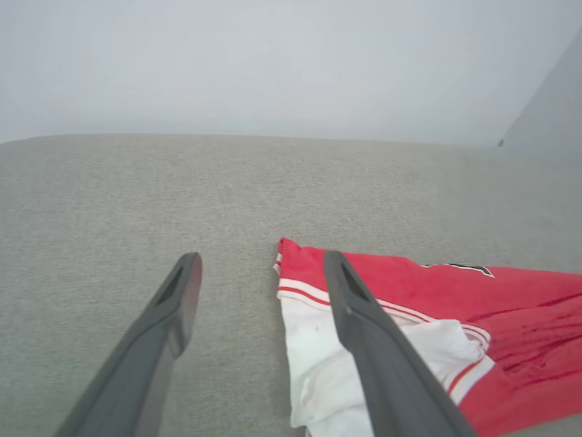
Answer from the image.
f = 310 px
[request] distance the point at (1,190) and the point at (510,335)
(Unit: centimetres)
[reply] 52.0 centimetres
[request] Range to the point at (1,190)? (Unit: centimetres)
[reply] 30.9 centimetres
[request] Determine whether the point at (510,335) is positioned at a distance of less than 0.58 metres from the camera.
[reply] yes
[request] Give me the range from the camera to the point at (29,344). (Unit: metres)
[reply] 0.209 metres
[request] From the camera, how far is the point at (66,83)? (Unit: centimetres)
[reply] 47.1 centimetres
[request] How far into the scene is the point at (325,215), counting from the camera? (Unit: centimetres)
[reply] 33.9 centimetres
